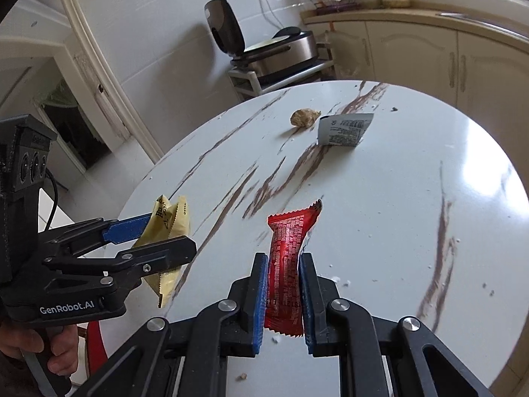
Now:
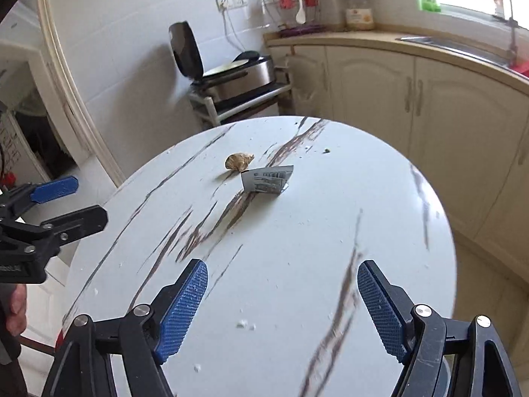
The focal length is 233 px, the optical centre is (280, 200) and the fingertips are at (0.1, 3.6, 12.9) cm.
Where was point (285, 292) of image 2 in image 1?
[379, 242]
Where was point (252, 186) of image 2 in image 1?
[326, 138]
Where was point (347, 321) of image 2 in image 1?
[448, 271]
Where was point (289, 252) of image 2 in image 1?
[377, 201]
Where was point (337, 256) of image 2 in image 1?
[427, 205]
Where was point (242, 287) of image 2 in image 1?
[329, 240]
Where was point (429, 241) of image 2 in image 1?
[507, 194]
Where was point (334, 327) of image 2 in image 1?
[436, 278]
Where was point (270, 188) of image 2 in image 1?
[346, 140]
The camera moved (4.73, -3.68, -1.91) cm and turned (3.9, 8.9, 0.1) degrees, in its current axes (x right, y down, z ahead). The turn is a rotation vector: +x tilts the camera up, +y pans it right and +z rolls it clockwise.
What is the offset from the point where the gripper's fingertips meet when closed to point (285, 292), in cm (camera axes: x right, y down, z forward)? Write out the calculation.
Match in image 1: (379, 242)
Lens distortion: too large to triangulate
Depth by eye: about 19.6 cm
Right of the camera: about 0.4 cm
Down from the camera: about 8.1 cm
From the fingertips = (right, down, depth) - fingertips = (0.4, 8.1, 19.6) - (0.1, 3.6, 12.9) = (0.3, 4.5, 6.7) cm
Between the fingers? no
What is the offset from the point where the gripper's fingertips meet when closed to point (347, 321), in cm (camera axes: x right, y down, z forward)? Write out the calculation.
Match in image 1: (448, 271)
Lens distortion: too large to triangulate
Depth by eye: about 16.5 cm
Right of the camera: about 5.5 cm
Down from the camera: about 9.8 cm
From the fingertips = (right, down, depth) - fingertips = (5.5, 9.8, 16.5) - (0.1, 3.6, 12.9) = (5.4, 6.2, 3.6) cm
Between the fingers? no
